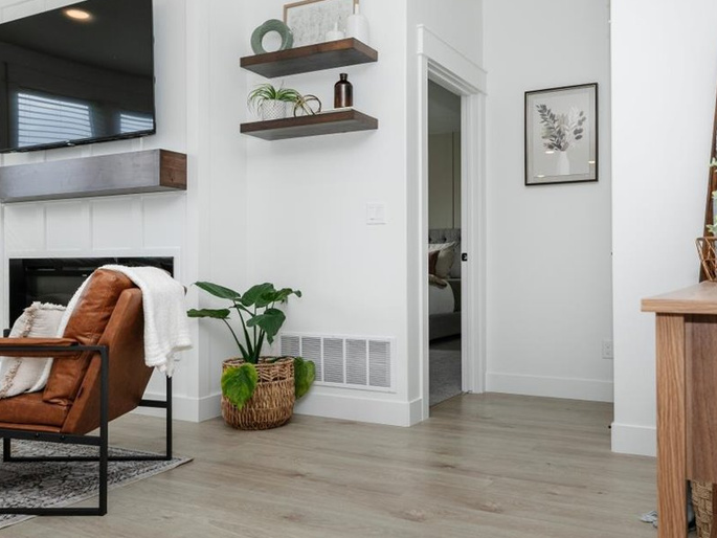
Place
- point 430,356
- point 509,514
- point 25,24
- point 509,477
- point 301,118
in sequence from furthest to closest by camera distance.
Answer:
point 430,356, point 25,24, point 301,118, point 509,477, point 509,514

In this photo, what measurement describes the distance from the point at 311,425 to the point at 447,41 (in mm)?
2367

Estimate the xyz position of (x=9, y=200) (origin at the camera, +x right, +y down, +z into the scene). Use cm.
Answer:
(-218, -43, 429)

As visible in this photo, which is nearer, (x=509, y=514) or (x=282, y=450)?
(x=509, y=514)

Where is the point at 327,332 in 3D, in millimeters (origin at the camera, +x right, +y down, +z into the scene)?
(-173, 361, 3698)

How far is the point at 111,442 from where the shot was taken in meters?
3.16

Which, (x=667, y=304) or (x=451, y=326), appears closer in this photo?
(x=667, y=304)

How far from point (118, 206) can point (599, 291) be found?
296cm

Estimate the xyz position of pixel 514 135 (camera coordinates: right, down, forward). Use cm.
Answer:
(104, -88, 422)

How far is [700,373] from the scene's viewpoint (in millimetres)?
815

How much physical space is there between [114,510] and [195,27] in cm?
256

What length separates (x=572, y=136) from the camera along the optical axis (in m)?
3.99

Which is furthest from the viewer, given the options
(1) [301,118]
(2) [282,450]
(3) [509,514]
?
(1) [301,118]

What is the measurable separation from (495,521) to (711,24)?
7.08 ft

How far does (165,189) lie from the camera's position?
3665 mm

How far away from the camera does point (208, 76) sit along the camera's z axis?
373 centimetres

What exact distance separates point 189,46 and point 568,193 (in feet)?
7.86

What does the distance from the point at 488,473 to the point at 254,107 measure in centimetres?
247

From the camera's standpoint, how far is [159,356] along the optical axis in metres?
2.28

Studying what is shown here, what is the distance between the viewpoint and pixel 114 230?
402cm

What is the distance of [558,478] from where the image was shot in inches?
95.5

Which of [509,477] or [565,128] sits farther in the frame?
[565,128]

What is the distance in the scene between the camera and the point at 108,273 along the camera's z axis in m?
2.29
